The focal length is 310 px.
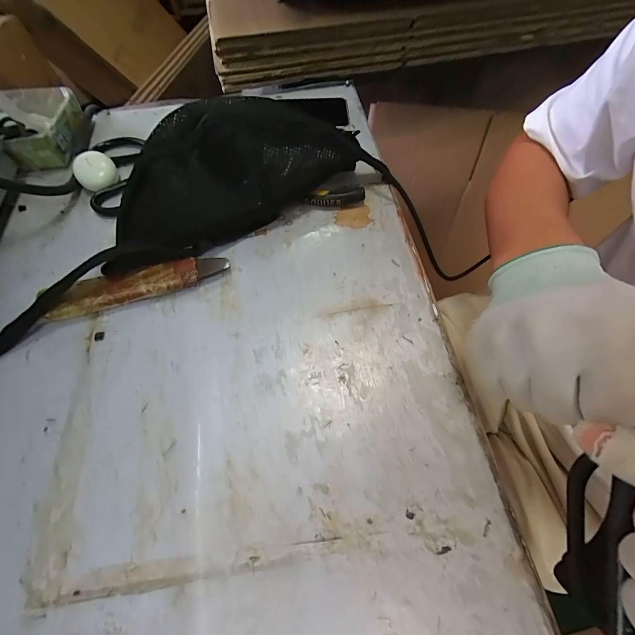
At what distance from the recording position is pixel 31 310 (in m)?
0.303

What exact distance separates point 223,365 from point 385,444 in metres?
0.155

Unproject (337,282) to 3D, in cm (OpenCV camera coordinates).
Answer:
(2.0, -3.5, 31.9)

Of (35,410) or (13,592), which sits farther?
(35,410)

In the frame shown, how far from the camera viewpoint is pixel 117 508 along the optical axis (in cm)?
23.1

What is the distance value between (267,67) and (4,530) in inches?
23.82

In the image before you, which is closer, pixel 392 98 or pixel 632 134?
pixel 632 134

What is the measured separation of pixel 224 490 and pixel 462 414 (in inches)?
7.74

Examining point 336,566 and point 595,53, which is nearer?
point 336,566

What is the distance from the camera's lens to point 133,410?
0.871 ft

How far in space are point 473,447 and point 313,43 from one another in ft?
1.843

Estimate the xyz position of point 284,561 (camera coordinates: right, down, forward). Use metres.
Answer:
(-0.023, 0.167, 0.214)

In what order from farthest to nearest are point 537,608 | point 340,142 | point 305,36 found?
point 305,36 → point 340,142 → point 537,608

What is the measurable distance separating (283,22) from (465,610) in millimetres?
678

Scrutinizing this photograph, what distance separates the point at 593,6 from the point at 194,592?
886mm

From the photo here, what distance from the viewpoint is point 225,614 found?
0.659 feet

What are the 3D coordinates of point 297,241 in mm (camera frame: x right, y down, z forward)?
(-22, -84, 345)

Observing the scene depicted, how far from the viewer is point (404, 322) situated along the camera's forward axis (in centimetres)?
29.5

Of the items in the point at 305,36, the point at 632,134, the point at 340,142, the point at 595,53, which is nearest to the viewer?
the point at 632,134

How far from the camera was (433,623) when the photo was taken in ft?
0.647

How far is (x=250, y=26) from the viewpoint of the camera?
1.388 ft

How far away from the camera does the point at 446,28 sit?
18.22 inches

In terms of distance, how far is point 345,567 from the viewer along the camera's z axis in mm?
211
